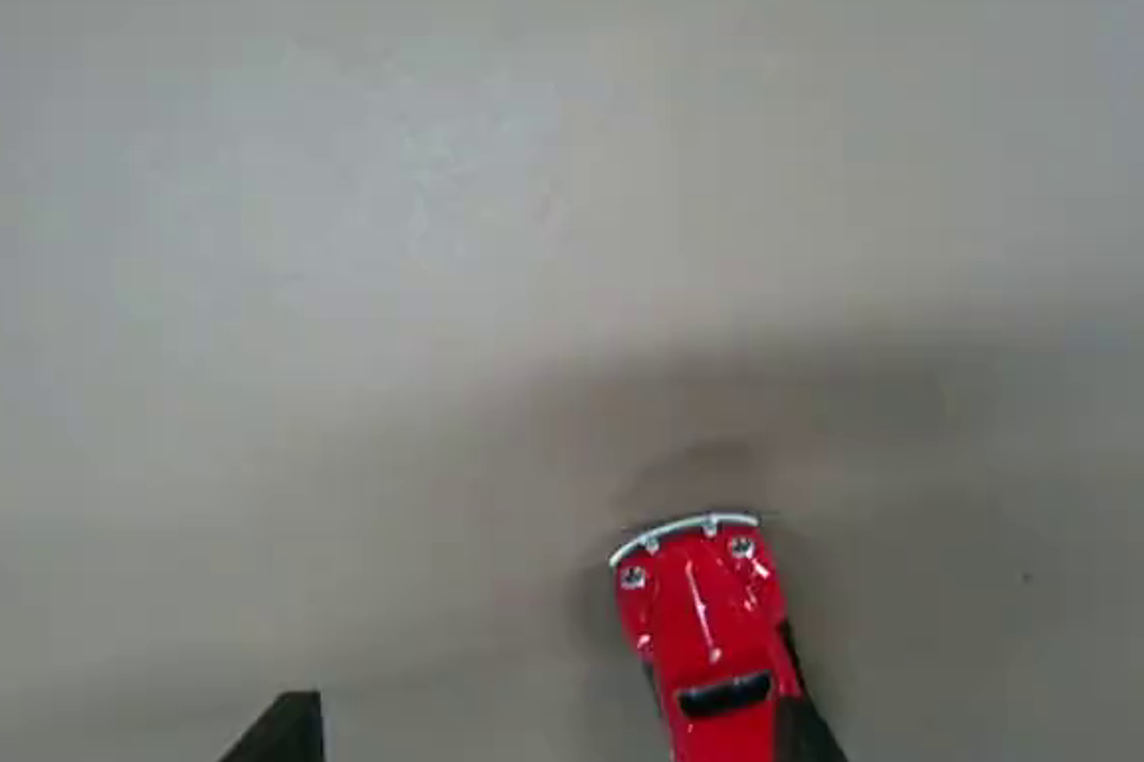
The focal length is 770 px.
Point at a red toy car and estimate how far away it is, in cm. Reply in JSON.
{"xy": [697, 584], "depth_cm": 20.6}
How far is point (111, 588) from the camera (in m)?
0.242
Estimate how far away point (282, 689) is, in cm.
24.6
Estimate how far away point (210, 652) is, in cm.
24.5
